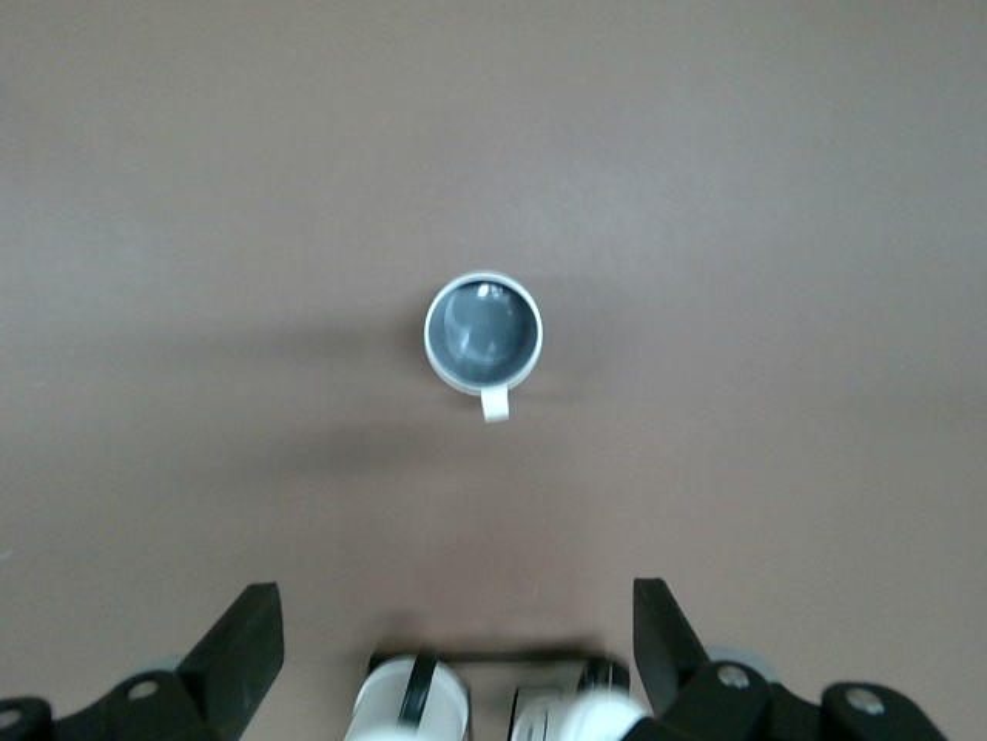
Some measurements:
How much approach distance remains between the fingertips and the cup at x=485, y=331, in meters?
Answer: 0.326 m forward.
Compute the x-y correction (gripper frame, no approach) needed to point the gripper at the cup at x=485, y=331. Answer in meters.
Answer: 0.004 m right, then 0.056 m up.
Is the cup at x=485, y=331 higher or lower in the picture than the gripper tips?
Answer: Higher.
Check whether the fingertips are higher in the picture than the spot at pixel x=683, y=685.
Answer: Yes.
